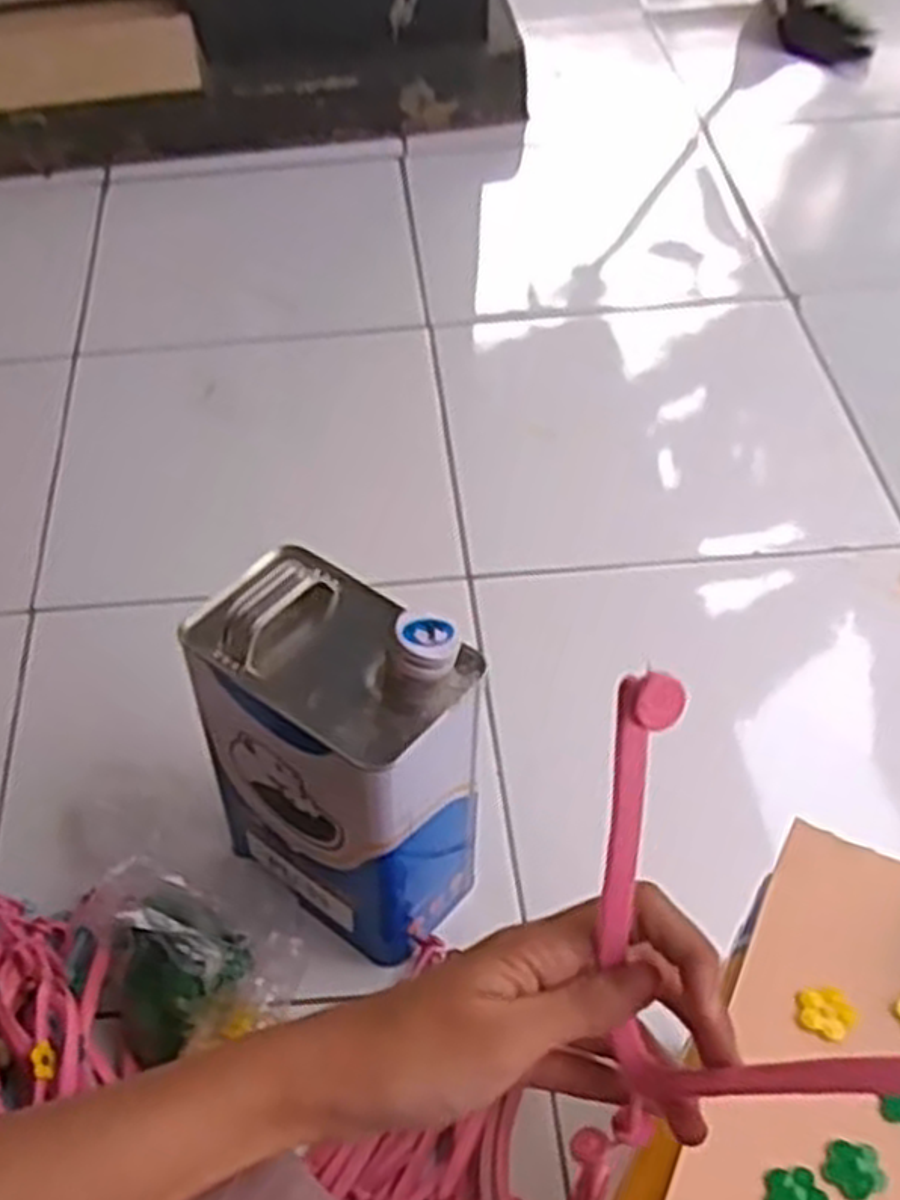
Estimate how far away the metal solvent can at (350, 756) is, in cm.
72.4
